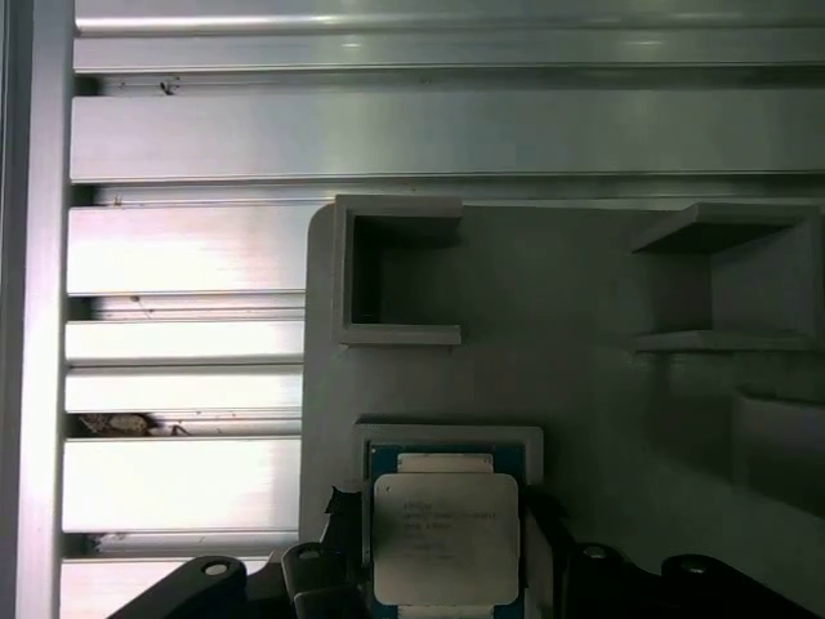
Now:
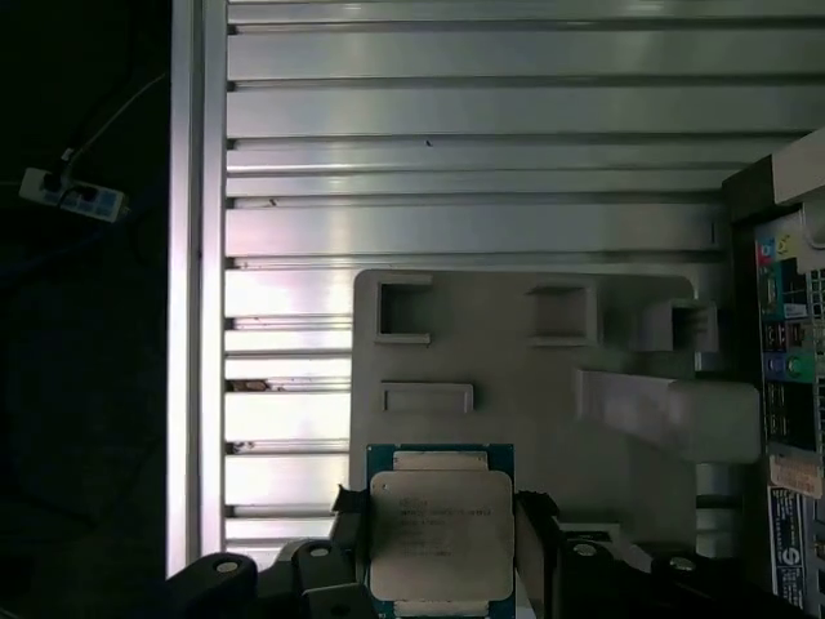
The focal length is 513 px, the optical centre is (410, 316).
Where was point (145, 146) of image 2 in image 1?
hidden
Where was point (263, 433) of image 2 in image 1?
[141, 515]
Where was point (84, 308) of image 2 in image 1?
hidden
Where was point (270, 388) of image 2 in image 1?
[156, 429]
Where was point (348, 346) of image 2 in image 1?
[302, 349]
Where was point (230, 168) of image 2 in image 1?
[82, 22]
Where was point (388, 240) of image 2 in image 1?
[375, 154]
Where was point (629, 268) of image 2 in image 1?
[815, 207]
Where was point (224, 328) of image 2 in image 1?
[68, 316]
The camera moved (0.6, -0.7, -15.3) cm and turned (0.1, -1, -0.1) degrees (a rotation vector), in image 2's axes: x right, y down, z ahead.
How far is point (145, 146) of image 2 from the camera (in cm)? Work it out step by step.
In image 1: hidden, so can't triangulate
Depth ≈ 117.6 cm
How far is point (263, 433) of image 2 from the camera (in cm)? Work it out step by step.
In image 1: (141, 515)
Lens distortion: small
Corrected for the turn = (141, 515) rotated by (-0.1, 1, 0.1) degrees = (152, 514)
Disparity in x = 152 - 263 = -111 px
Pixels from centre = 152 - 410 = -258 px
Depth = (focal length * move right - pixels from centre * move ahead) / disparity = (513 * 0.6 - (-258) * (-15.3)) / (-111) = (307.8 - 3947.4) / (-111) = -3639.6 / (-111) = 32.8 cm
